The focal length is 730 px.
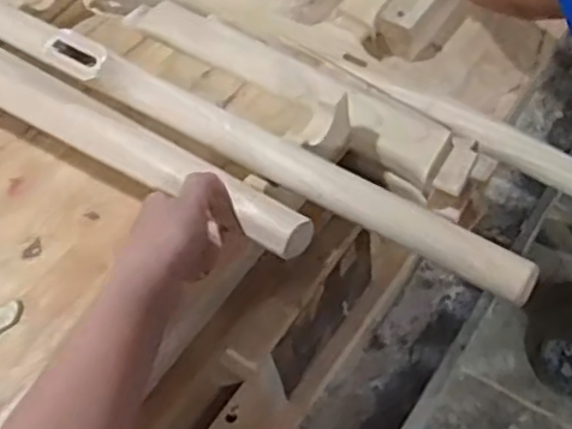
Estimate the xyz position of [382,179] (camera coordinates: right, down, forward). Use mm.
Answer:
(89, -32, 664)

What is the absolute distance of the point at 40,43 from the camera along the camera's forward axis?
0.649 meters

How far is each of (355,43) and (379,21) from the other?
0.052 metres

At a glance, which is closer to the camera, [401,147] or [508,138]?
[401,147]

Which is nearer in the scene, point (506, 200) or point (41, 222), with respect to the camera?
point (41, 222)

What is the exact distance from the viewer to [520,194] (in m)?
0.813

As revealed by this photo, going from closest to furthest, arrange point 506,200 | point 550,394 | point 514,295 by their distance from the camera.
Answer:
point 514,295 → point 506,200 → point 550,394

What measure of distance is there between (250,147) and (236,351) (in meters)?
0.167

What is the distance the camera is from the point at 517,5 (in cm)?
72.7

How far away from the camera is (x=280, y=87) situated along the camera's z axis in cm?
69.4

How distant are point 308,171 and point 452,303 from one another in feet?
0.920

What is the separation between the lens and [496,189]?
825mm

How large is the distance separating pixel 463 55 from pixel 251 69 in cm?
33.3

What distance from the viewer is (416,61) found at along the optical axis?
0.912 meters

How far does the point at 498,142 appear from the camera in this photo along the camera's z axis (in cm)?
75.5

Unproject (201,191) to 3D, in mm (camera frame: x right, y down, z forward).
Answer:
(-57, -16, 509)

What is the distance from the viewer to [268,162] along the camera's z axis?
554 millimetres

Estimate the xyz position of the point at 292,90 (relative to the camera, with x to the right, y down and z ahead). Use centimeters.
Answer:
(0.7, -11.7, 69.0)

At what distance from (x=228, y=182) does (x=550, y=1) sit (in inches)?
14.41

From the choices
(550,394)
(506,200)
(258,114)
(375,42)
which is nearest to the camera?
(258,114)

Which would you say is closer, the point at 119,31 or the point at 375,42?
the point at 119,31

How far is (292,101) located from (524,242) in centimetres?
101.5

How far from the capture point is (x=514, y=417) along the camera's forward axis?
1.417m
